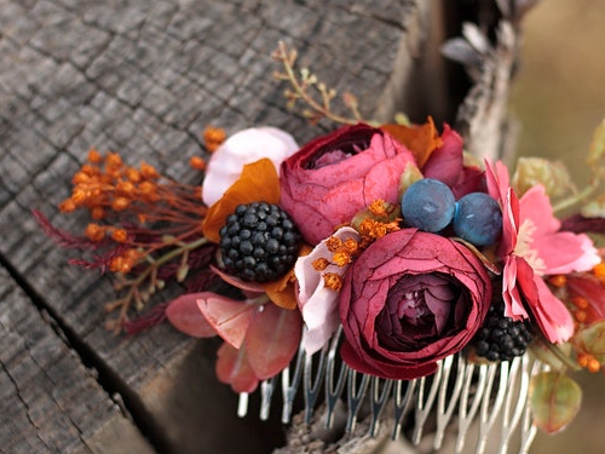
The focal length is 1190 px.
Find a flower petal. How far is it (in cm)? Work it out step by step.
Pixel: (320, 293)
Endpoints: (311, 352), (336, 230)
Apparent span = √((336 - 311)² + (352 - 230)²) = 125 px
True span ≈ 2.8 cm
Distance from the camera = focal length · true span / apparent span = 1190 · 2.8 / 125 = 26.7 cm
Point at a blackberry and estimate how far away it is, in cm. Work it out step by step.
Pixel: (259, 242)
Endpoints: (237, 277), (281, 207)
Apparent span = √((281 - 237)² + (277 - 207)²) = 83 px
True span ≈ 1.8 cm
Distance from the camera = focal length · true span / apparent span = 1190 · 1.8 / 83 = 25.8 cm
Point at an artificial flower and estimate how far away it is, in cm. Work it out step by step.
Pixel: (535, 253)
Endpoints: (499, 161), (559, 340)
Apparent span = √((559 - 499)² + (340 - 161)²) = 189 px
True span ≈ 4.3 cm
Distance from the camera = focal length · true span / apparent span = 1190 · 4.3 / 189 = 27.1 cm
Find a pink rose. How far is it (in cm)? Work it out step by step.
Pixel: (410, 304)
Endpoints: (345, 362), (470, 251)
Apparent span = √((470 - 345)² + (362 - 251)²) = 167 px
True span ≈ 3.6 cm
Distance from the camera = focal length · true span / apparent span = 1190 · 3.6 / 167 = 25.7 cm
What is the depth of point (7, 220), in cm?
29.3
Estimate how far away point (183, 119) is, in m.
0.304
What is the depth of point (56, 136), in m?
0.303
